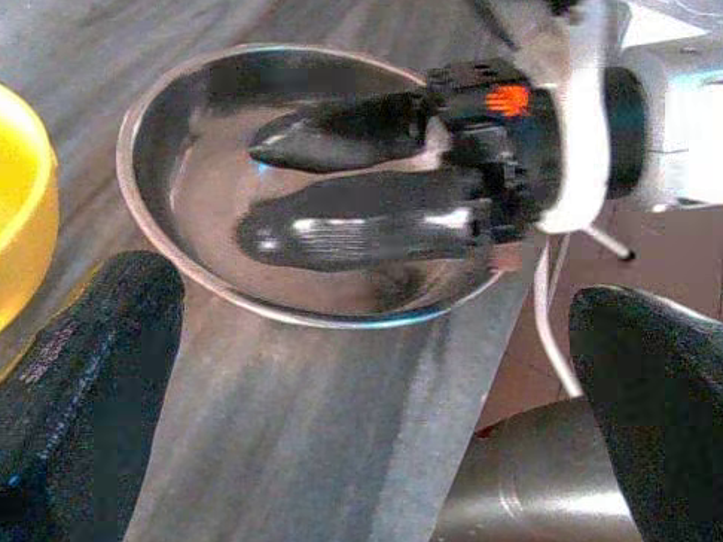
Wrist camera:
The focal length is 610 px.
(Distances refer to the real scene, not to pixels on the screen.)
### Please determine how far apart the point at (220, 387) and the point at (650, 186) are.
roughly 15.4 centimetres

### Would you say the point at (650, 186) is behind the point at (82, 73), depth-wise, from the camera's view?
no

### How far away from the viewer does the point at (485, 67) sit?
roughly 20.5 centimetres

